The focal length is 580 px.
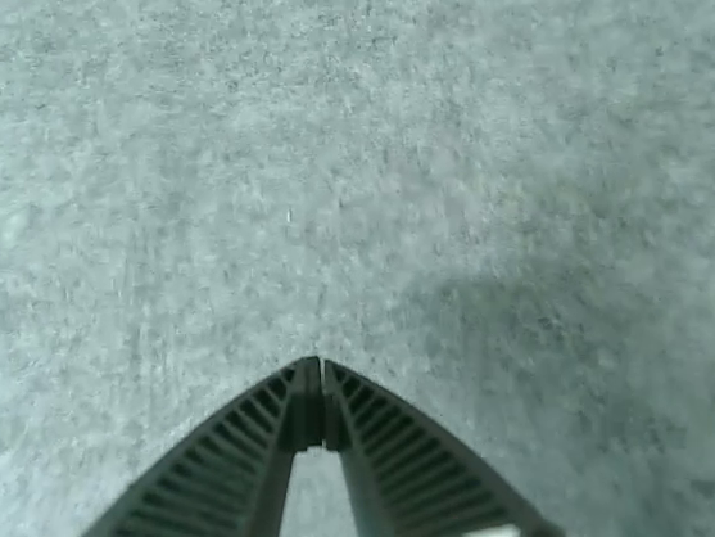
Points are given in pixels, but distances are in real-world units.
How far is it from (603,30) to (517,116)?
5.3 cm

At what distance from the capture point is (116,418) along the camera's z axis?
229 millimetres

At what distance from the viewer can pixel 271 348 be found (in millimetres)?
228

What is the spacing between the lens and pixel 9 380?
0.787ft

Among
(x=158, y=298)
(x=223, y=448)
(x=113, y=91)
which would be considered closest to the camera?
(x=223, y=448)

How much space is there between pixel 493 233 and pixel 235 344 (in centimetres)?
11.1

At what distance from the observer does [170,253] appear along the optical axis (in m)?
0.25

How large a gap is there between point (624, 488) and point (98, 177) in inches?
9.68

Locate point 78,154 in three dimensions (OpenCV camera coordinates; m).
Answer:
(-0.128, -0.052, 0.268)

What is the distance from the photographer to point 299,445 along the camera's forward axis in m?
0.12

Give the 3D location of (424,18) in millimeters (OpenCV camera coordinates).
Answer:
(30, -112, 262)

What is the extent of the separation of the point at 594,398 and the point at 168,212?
0.19m

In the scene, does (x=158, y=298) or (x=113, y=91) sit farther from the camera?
(x=113, y=91)

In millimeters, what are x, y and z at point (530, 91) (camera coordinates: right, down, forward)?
(72, -74, 243)

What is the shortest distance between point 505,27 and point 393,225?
10.2 centimetres

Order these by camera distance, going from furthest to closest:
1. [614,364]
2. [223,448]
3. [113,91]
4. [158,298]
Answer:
1. [113,91]
2. [158,298]
3. [614,364]
4. [223,448]

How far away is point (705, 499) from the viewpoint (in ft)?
0.63

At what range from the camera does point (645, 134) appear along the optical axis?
23.0 cm

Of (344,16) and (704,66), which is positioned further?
(344,16)

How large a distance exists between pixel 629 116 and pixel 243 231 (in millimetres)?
164

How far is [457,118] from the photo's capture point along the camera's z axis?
24.5cm

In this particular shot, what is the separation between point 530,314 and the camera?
0.22 meters

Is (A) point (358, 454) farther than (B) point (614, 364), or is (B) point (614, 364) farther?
(B) point (614, 364)
